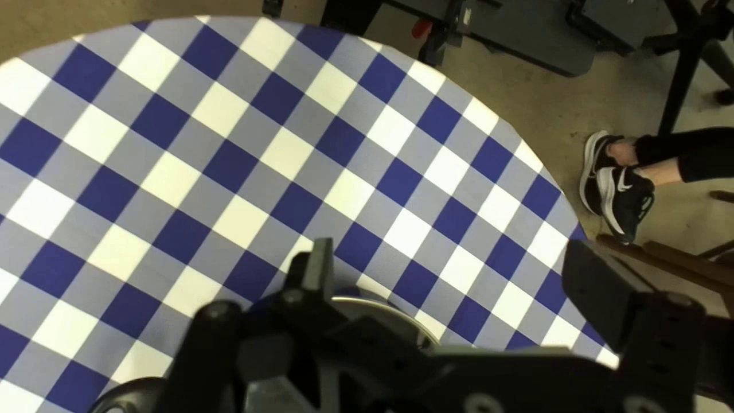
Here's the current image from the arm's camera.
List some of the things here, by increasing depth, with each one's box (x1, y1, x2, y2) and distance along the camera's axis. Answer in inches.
checkered tablecloth: [0, 17, 614, 413], 16.9 in
wooden chair: [596, 191, 734, 317], 42.9 in
black sneaker: [596, 167, 654, 244], 50.3 in
black office chair: [642, 0, 734, 135], 51.2 in
black sneaker: [579, 131, 622, 215], 54.7 in

